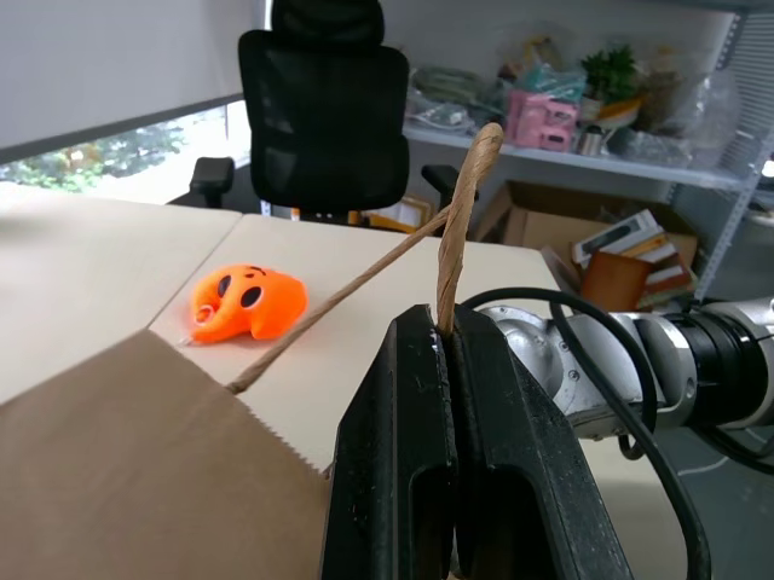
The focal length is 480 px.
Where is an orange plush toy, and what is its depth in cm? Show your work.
Position in the image: (243, 299)
Edge pixels: (192, 305), (306, 298)
Size in the image = √((306 - 192)² + (305 - 298)²) = 114 px
Physical size ≈ 9.8 cm
Depth = focal length × physical size / size in the image = 480 × 9.8 / 114 = 41.3 cm
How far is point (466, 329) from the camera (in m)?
0.080
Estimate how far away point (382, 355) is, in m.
0.078
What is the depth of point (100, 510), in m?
0.106
